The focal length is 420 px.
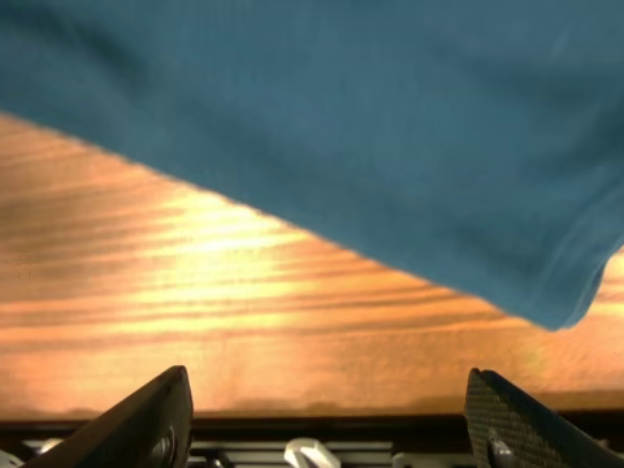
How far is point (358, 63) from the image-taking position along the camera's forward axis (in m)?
0.147

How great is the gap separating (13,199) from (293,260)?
14.2 centimetres

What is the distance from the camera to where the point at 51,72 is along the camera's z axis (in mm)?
171

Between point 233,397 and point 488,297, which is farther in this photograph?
point 233,397

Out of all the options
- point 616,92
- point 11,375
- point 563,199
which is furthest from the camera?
point 11,375

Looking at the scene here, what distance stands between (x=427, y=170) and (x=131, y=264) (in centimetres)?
16.2

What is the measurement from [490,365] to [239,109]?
192mm

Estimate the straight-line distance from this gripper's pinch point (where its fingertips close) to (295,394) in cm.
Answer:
20.1

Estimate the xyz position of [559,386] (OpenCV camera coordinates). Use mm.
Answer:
(144, 89, 235)

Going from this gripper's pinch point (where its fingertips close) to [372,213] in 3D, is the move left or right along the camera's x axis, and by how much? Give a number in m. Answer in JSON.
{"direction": "right", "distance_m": 0.021}

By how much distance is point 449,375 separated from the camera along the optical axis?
0.244 meters

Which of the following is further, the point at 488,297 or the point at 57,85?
the point at 488,297

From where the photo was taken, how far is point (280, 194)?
0.187 meters

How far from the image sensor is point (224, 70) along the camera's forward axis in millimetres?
158

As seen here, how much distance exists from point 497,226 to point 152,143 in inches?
5.97

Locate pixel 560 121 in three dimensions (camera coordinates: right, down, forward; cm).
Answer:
(9.0, -4.1, 14.6)

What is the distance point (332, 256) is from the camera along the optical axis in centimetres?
20.4

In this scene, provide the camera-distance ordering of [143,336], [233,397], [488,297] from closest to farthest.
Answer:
[488,297] → [143,336] → [233,397]

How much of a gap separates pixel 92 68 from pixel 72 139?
37mm

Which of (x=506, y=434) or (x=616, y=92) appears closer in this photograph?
(x=506, y=434)

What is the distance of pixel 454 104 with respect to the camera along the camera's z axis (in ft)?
0.491

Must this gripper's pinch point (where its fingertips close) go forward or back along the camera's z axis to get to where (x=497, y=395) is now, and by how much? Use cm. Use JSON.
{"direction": "back", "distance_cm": 1.8}

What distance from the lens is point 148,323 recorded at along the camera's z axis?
260 mm

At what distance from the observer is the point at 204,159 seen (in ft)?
0.600

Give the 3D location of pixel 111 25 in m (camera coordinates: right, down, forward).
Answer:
(-0.072, -0.076, 0.156)

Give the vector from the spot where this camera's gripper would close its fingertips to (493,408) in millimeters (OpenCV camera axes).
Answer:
(29, -1, -16)
